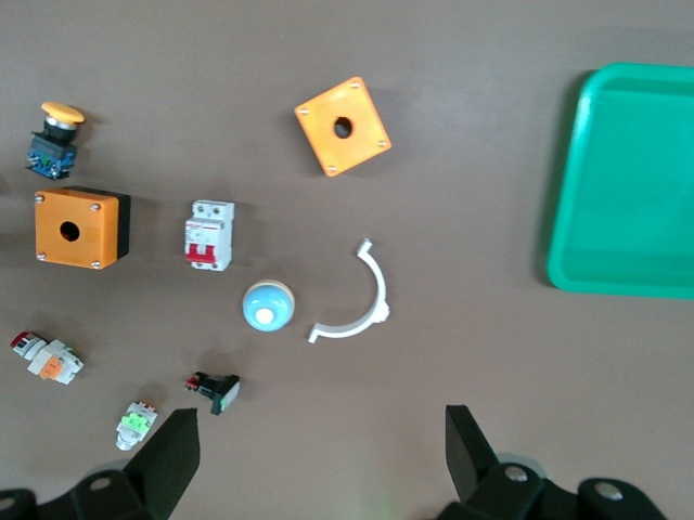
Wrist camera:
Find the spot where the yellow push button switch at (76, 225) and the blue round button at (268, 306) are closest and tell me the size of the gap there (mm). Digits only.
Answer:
149
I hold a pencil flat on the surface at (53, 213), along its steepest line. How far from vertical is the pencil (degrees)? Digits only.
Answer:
86
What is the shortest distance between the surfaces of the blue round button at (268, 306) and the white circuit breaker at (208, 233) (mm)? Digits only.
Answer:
41
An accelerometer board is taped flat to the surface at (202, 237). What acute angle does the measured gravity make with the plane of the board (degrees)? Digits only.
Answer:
86
